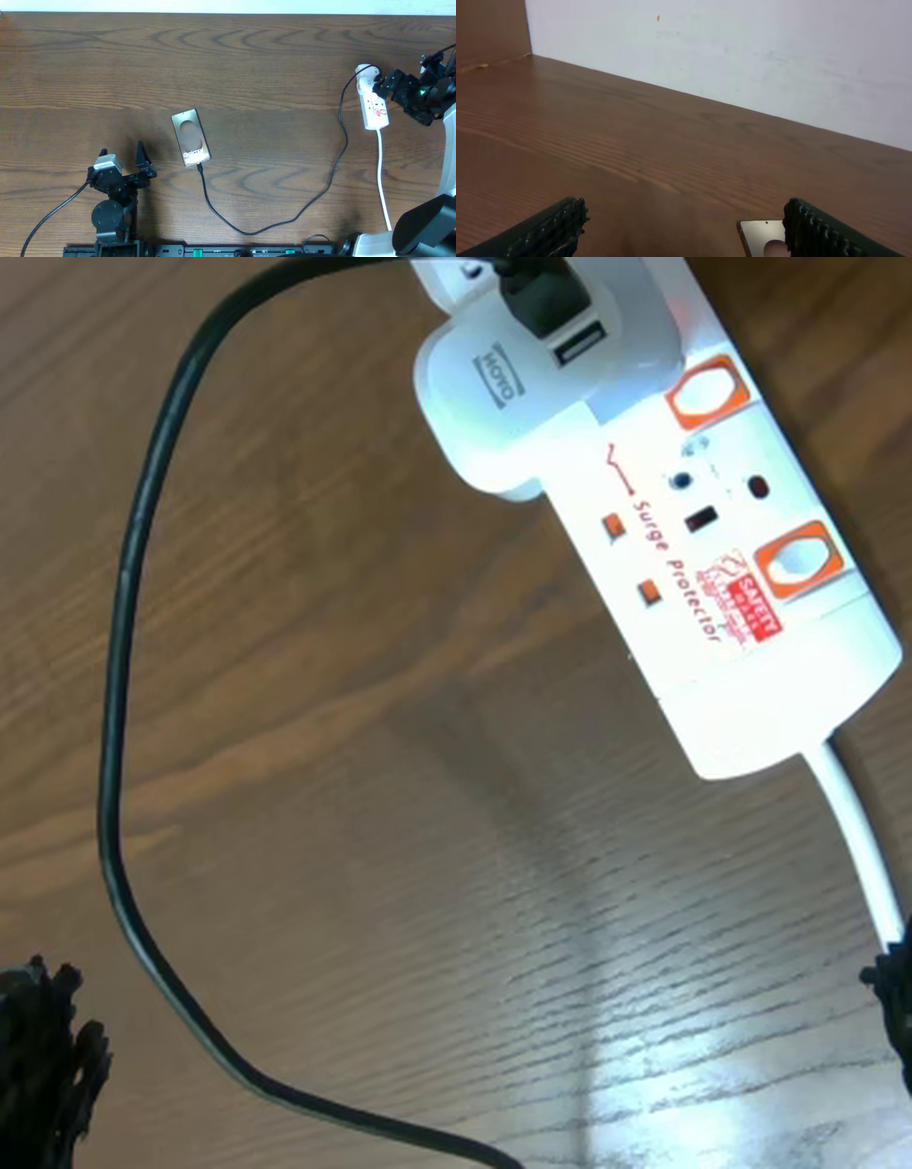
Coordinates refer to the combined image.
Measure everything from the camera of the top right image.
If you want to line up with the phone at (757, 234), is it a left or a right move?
Hmm, right.
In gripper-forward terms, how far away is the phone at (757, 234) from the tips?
123 millimeters or so.
